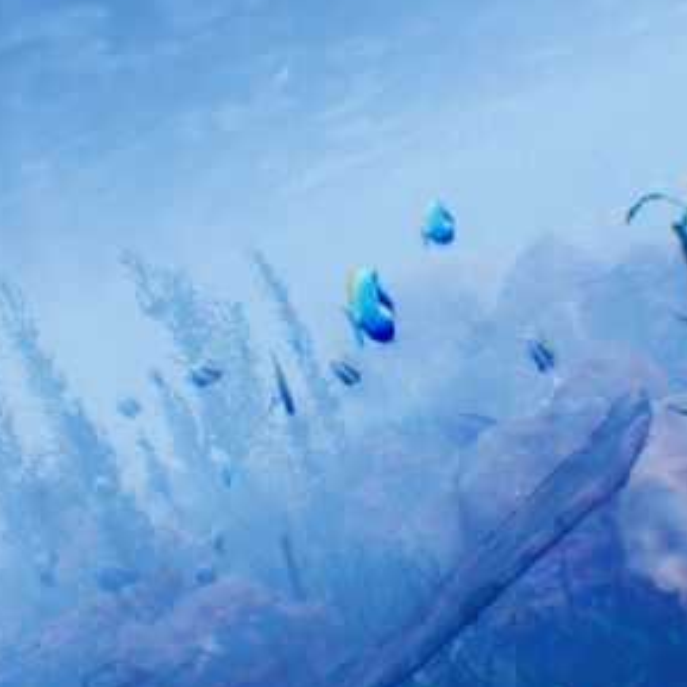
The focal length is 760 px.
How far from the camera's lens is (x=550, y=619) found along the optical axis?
27.7 feet

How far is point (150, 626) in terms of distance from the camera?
12658mm

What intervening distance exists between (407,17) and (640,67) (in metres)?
34.0

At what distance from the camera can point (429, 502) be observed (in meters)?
14.4

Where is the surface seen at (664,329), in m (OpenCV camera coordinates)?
(7.83, -0.31, 18.30)

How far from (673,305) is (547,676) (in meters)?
12.7

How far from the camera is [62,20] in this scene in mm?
16915

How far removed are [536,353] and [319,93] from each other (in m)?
23.9

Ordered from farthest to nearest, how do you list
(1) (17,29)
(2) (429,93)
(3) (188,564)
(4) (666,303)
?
(2) (429,93) > (4) (666,303) > (1) (17,29) > (3) (188,564)

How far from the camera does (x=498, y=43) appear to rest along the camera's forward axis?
106 ft

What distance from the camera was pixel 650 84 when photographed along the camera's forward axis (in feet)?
204

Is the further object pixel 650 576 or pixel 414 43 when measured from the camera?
pixel 414 43

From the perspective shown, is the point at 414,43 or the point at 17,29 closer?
the point at 17,29

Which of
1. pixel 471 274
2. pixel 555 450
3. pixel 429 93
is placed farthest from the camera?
pixel 429 93

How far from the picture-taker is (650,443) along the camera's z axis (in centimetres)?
902

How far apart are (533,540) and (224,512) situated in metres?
15.0

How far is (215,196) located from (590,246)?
18.6 m

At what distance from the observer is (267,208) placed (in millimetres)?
47405

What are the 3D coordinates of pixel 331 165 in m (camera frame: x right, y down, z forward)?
(-0.57, -9.79, 42.73)

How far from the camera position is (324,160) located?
40.8m

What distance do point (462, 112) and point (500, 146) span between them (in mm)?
19916

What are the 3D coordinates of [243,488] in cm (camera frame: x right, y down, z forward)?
(-297, 442, 2288)
